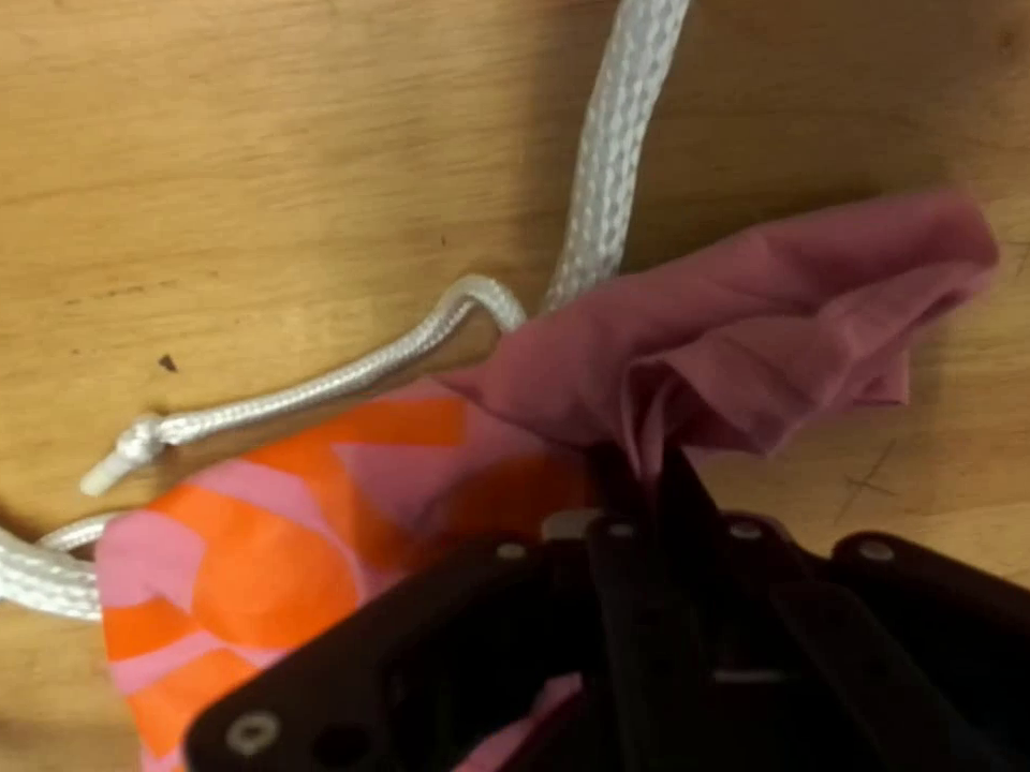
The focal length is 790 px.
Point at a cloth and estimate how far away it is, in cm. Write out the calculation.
Pixel: (747, 339)
Endpoints: (109, 661), (982, 218)
Apparent size = sqrt((982 - 109)**2 + (661 - 218)**2) = 979 px
Actual size ~ 20.6 cm
Depth = focal length * actual size / apparent size = 790 * 20.6 / 979 = 16.6 cm
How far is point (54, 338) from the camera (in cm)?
18.8
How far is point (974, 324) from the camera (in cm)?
18.3
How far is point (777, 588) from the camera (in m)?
0.104
